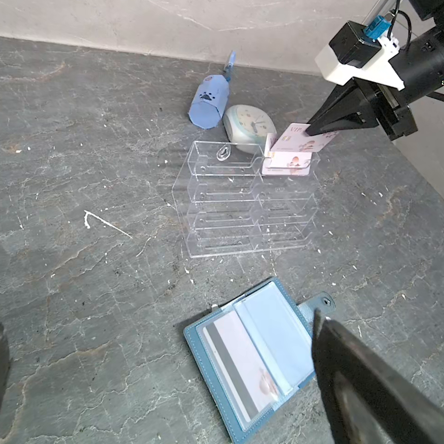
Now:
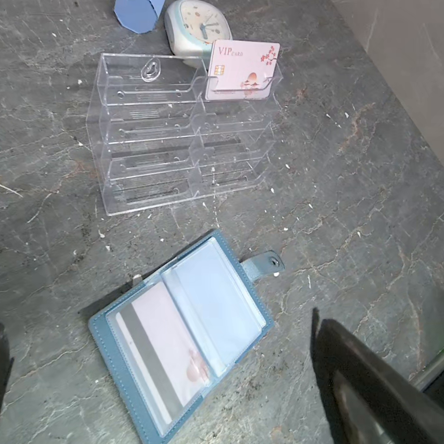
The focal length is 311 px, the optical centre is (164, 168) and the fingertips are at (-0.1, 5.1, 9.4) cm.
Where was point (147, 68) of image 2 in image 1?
[221, 151]
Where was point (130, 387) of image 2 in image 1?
[218, 388]
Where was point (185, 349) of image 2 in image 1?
[257, 367]
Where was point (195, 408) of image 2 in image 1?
[268, 418]
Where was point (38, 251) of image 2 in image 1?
[143, 277]
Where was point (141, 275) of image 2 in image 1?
[217, 304]
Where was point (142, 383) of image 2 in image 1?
[226, 386]
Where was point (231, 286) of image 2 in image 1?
[290, 322]
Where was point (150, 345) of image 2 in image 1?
[230, 358]
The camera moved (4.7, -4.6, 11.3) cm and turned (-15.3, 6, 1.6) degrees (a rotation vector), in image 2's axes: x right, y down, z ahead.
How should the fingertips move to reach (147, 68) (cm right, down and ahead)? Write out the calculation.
In image 1: (221, 151)
Lens distortion: small
Without the rotation = (221, 151) rotated by (15.3, -6, -1.6) degrees = (188, 64)
Shift in x = 188 - 147 = 41 px
Pixels from centre = 188 - 164 = 24 px
Depth = (focal length * move right - pixels from centre * move ahead) / shift = (311 * 4.7 - 24 * 11.3) / 41 = (1461.7 - 271.2) / 41 = 1190.5 / 41 = 29.0 cm
Right of the camera ≈ -1.6 cm
Down from the camera ≈ -8.7 cm
Offset = (right, down, depth) - fingertips = (-1.6, -8.7, 29.0) - (-0.1, 5.1, 9.4) = (-1.5, -13.8, 19.6) cm
Between the fingers? no
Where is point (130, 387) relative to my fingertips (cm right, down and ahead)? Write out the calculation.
In image 1: (218, 388)
Lens distortion: small
Without the rotation = (218, 388) rotated by (15.3, -6, -1.6) degrees = (184, 278)
Shift in y = 278 - 387 = -109 px
Pixels from centre = 278 - 168 = 110 px
Depth = (focal length * move down - pixels from centre * move ahead) / shift = (311 * (-4.6) - 110 * 11.3) / (-109) = (-1430.6 - 1243) / (-109) = -2673.6 / (-109) = 24.5 cm
Right of the camera ≈ -2.7 cm
Down from the camera ≈ 16.2 cm
Offset = (right, down, depth) - fingertips = (-2.7, 16.2, 24.5) - (-0.1, 5.1, 9.4) = (-2.6, 11.1, 15.1) cm
Between the fingers? no
